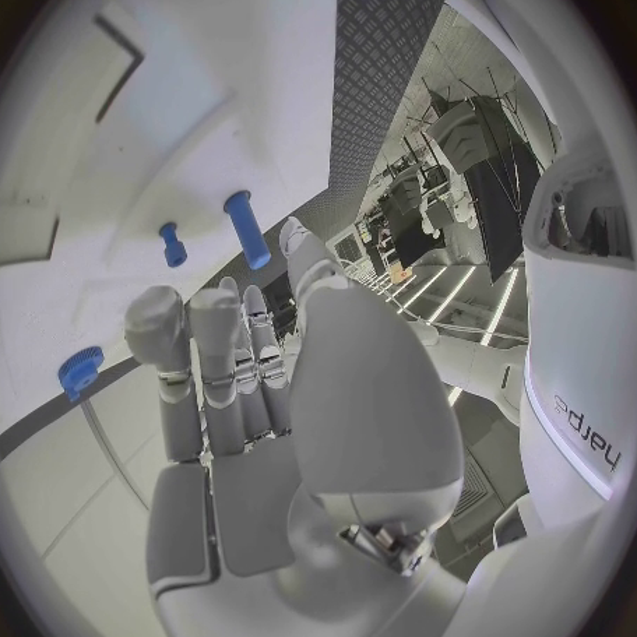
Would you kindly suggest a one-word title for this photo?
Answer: Reaching
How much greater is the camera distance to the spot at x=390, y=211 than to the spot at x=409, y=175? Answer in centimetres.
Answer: 100.0 cm
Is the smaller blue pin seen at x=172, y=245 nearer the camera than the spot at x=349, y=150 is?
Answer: Yes
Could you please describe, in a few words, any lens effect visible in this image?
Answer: Fisheye distortion with dark corners
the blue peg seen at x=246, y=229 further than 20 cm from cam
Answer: No
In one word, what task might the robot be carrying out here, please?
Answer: Assembly
